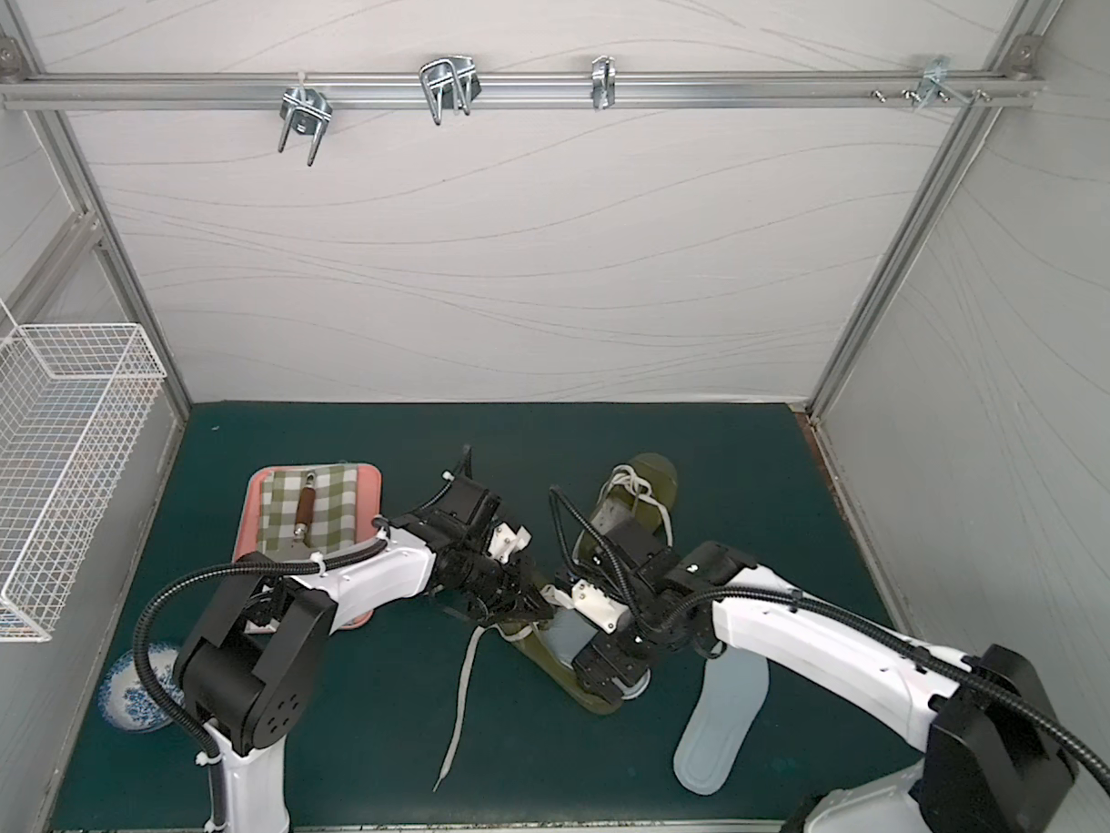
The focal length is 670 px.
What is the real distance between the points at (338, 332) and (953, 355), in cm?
93.8
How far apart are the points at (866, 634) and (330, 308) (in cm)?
88.5
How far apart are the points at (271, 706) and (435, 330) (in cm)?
78.2
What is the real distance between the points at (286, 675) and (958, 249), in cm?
102.9
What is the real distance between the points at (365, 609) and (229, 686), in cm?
13.6
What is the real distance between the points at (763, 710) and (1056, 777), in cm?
43.7
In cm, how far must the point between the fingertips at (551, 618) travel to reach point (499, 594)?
10.8
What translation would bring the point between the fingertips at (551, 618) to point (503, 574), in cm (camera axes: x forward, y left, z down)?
-6.0, 6.6, -6.7
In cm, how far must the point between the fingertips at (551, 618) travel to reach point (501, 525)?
13.9
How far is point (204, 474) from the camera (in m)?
1.138
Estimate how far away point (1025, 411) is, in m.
0.815
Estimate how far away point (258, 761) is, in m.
0.548
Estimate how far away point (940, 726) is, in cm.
43.2
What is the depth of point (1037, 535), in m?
0.796
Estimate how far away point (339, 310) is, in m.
1.098
